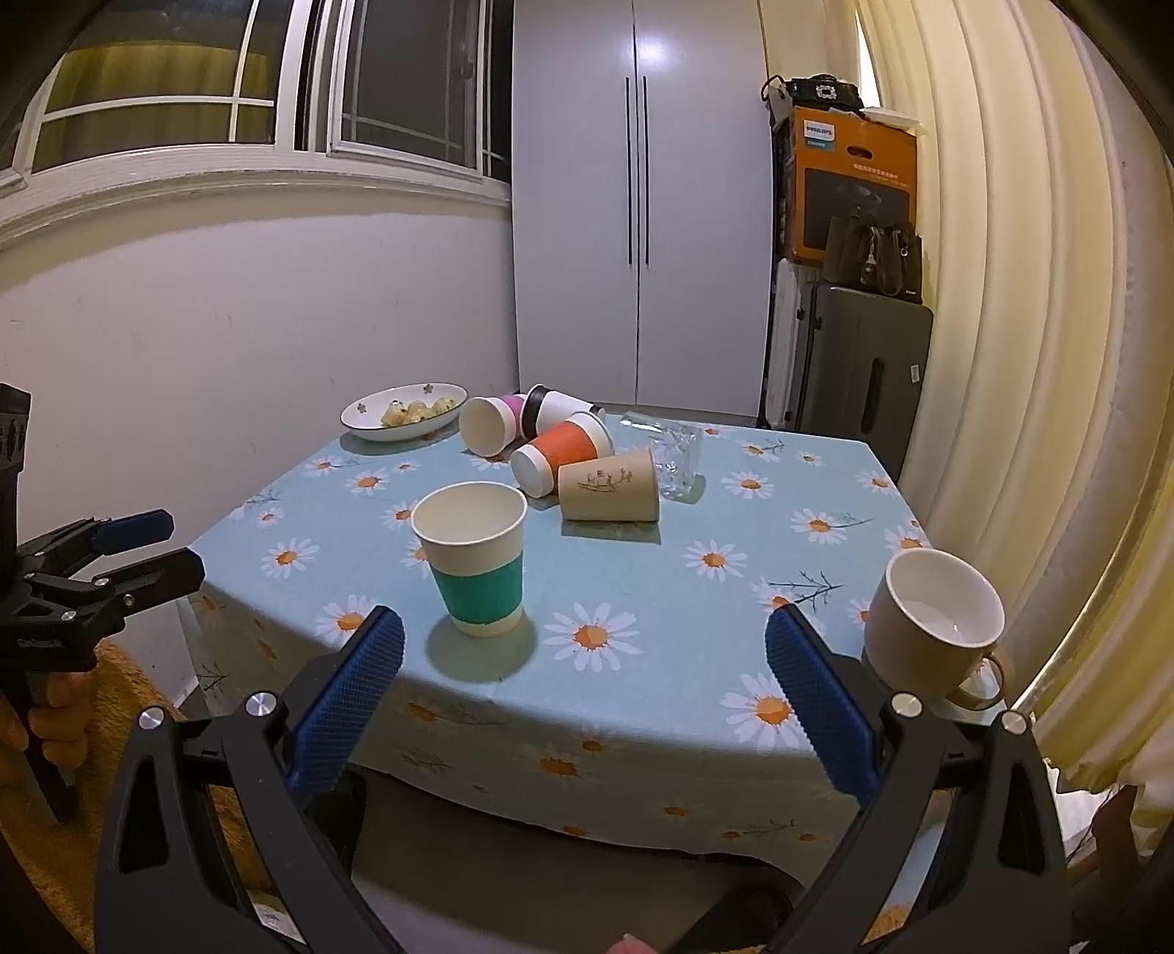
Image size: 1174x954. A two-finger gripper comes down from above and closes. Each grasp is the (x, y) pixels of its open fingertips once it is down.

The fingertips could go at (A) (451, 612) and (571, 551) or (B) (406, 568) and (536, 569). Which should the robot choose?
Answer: B

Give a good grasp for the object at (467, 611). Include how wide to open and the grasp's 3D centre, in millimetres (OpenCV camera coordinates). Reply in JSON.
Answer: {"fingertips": [[409, 558], [539, 535]], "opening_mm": 90, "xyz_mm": [-71, 40, 294]}

